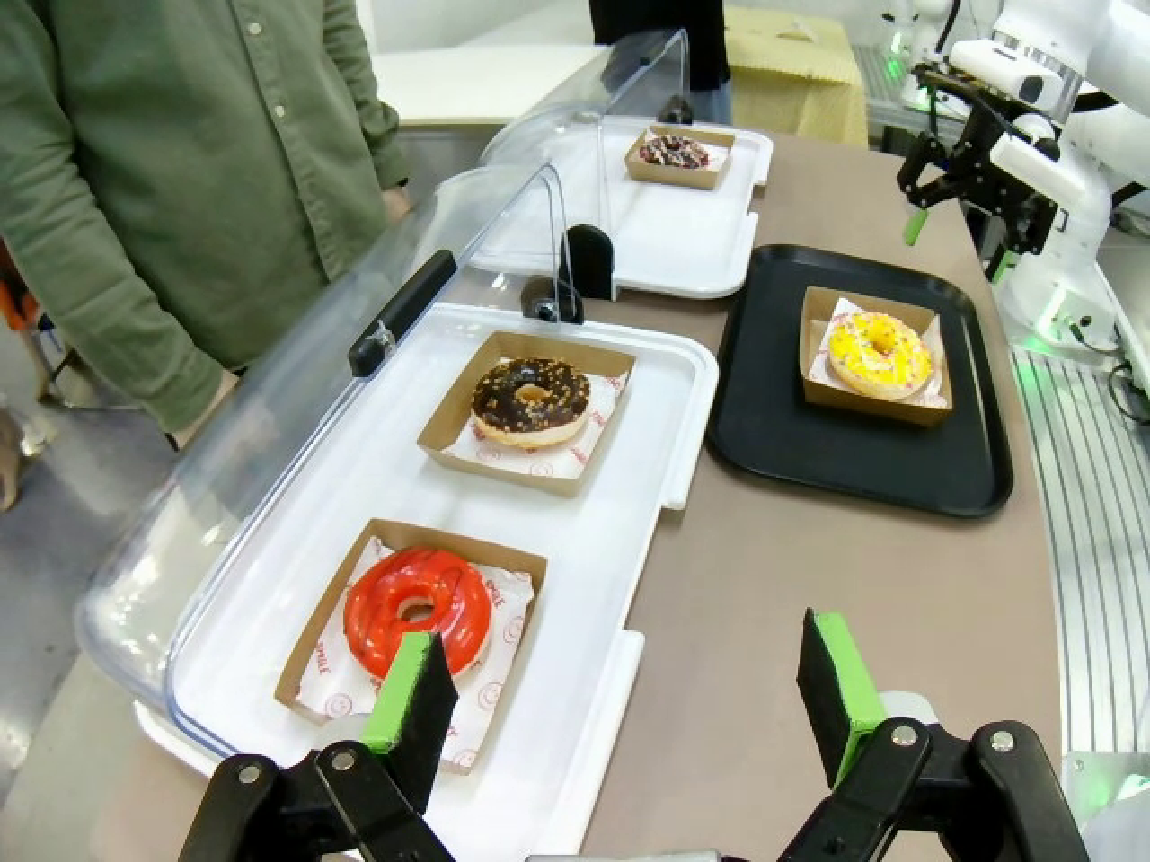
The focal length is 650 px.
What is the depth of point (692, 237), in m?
0.716
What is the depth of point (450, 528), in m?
0.456
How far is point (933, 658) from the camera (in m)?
0.365
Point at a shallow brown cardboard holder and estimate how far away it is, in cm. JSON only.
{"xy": [450, 421], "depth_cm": 50.5}
